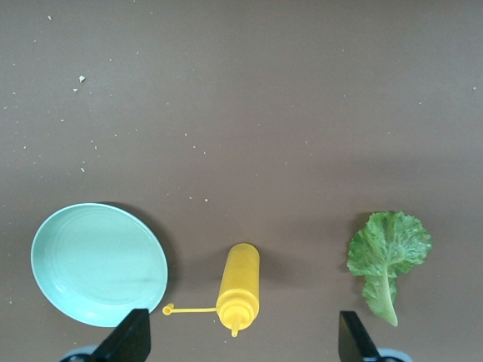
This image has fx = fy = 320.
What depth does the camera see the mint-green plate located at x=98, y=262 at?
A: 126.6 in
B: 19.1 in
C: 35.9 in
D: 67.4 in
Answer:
B: 19.1 in
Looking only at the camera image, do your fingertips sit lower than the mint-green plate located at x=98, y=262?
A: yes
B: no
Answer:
A: yes
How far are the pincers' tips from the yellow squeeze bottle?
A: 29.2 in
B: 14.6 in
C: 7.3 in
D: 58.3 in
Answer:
C: 7.3 in
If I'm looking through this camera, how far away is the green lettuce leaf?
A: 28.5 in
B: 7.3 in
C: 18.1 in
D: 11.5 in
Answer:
C: 18.1 in
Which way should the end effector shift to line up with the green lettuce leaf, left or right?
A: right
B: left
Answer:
A: right
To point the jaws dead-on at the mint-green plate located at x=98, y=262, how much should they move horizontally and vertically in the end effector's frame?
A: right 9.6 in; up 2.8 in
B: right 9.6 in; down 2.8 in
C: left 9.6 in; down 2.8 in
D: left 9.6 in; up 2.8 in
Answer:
C: left 9.6 in; down 2.8 in
